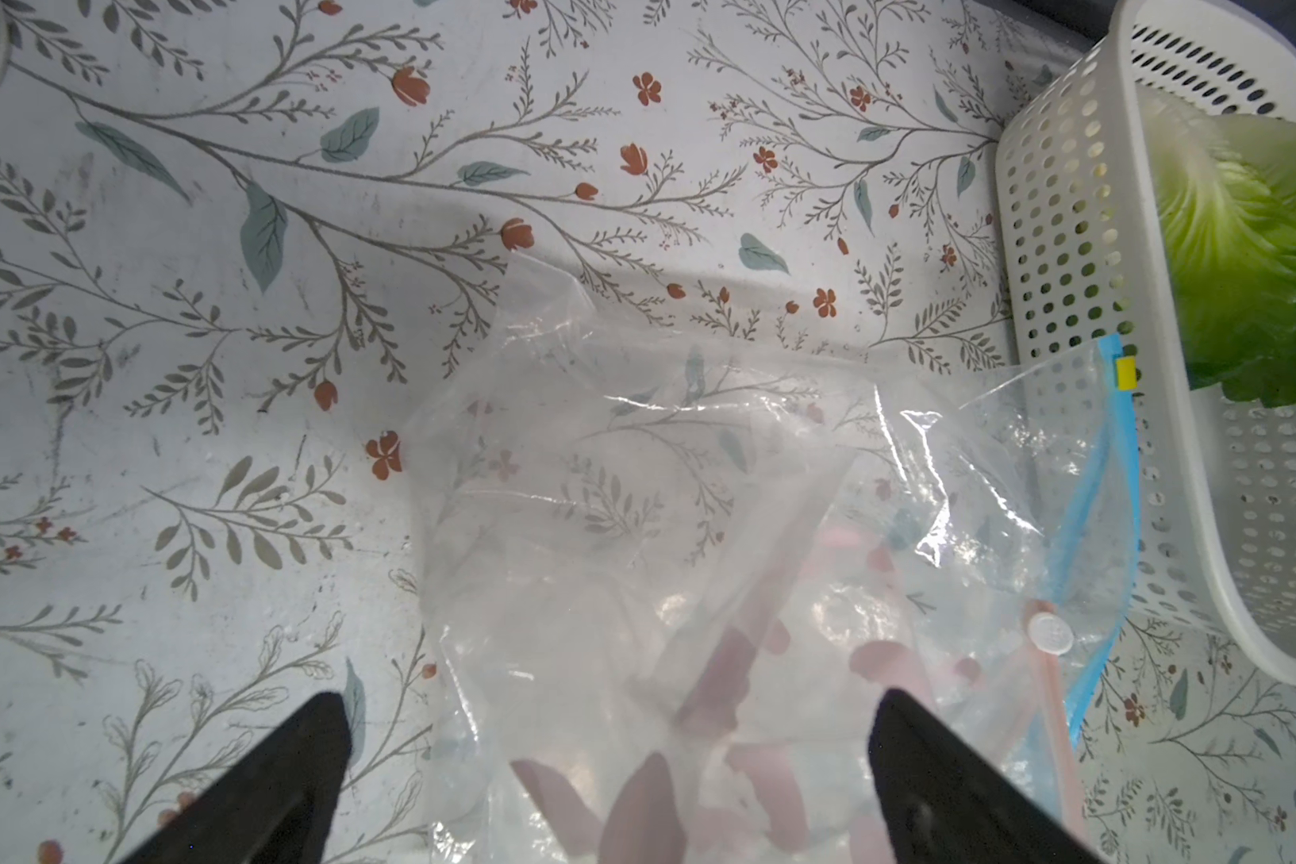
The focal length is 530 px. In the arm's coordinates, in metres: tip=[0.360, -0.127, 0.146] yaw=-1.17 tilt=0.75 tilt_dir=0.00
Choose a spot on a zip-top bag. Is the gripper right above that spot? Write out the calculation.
Zip-top bag: at (669, 519)
Spot straight below the gripper: (496, 617)
Offset right in the image ≈ 0.075 m
Offset up in the image ≈ 0.037 m
Image right, in the arm's axes = (cos(yaw), sin(yaw)) = (cos(-1.17), sin(-1.17)) = (0.390, -0.921)
Image up, in the arm's axes = (-sin(yaw), cos(yaw)) = (0.921, 0.390)
Move = offset right × image right + offset up × image up = 0.075 × (0.390, -0.921) + 0.037 × (0.921, 0.390) = (0.063, -0.055) m
Goal = tip + move = (0.360, -0.127) + (0.063, -0.055) = (0.423, -0.182) m
Distance to move = √(0.063² + (-0.055)²) = 0.084 m
Lined up (within 0.02 m)? 0.084 ≥ 0.02, so no
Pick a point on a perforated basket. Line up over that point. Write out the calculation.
Perforated basket: at (1066, 231)
Spot straight below the gripper: (496, 617)
Offset right in the image ≈ 0.303 m
Offset up in the image ≈ 0.188 m
Image right, in the arm's axes = (cos(yaw), sin(yaw)) = (cos(-1.17), sin(-1.17)) = (0.390, -0.921)
Image up, in the arm's axes = (-sin(yaw), cos(yaw)) = (0.921, 0.390)
Move = offset right × image right + offset up × image up = 0.303 × (0.390, -0.921) + 0.188 × (0.921, 0.390) = (0.291, -0.206) m
Goal = tip + move = (0.360, -0.127) + (0.291, -0.206) = (0.651, -0.333) m
Distance to move = √(0.291² + (-0.206)²) = 0.357 m
Lined up to begin with (within 0.02 m)? 0.357 ≥ 0.02, so no
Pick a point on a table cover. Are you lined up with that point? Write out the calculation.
Table cover: at (177, 310)
Spot straight below the gripper: (496, 617)
Offset right in the image ≈ -0.119 m
Offset up in the image ≈ 0.105 m
Image right, in the arm's axes = (cos(yaw), sin(yaw)) = (cos(-1.17), sin(-1.17)) = (0.390, -0.921)
Image up, in the arm's axes = (-sin(yaw), cos(yaw)) = (0.921, 0.390)
Move = offset right × image right + offset up × image up = -0.119 × (0.390, -0.921) + 0.105 × (0.921, 0.390) = (0.050, 0.151) m
Goal = tip + move = (0.360, -0.127) + (0.050, 0.151) = (0.410, 0.024) m
Distance to move = √(0.050² + 0.151²) = 0.159 m
Lined up (within 0.02 m)? 0.159 ≥ 0.02, so no
